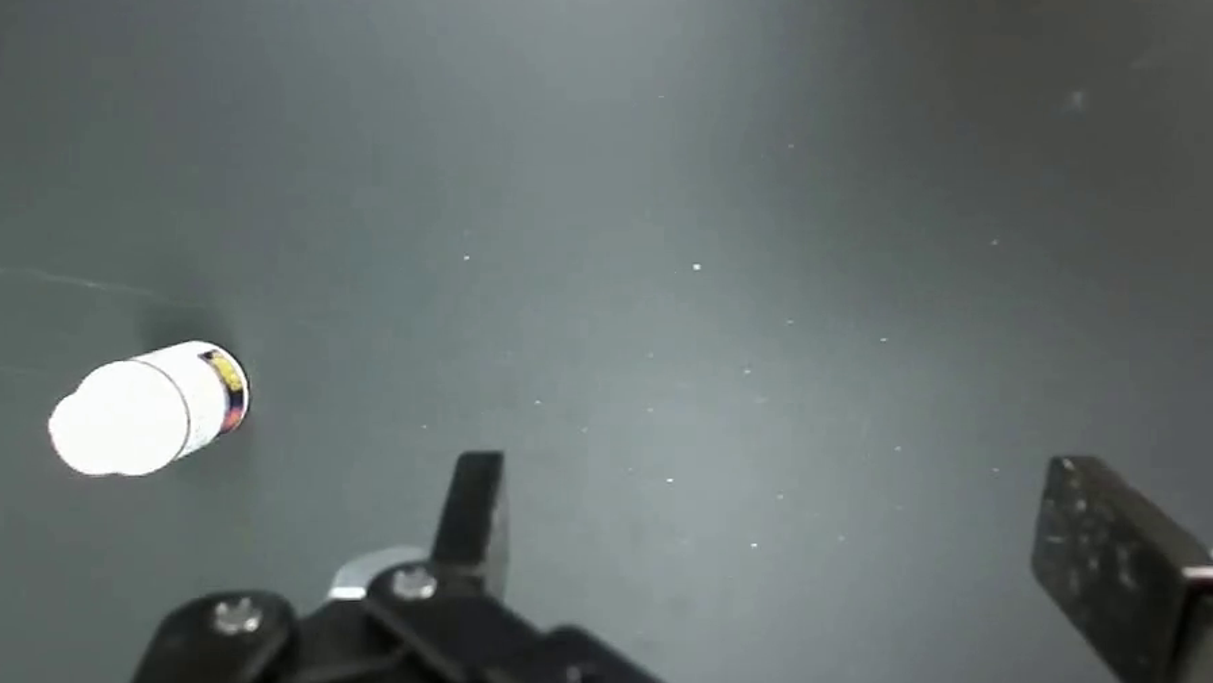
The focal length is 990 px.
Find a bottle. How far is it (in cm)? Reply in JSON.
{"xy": [148, 406], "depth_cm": 48.2}
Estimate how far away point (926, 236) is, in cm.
49.4
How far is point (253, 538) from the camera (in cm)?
57.8
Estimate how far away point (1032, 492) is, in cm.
51.1
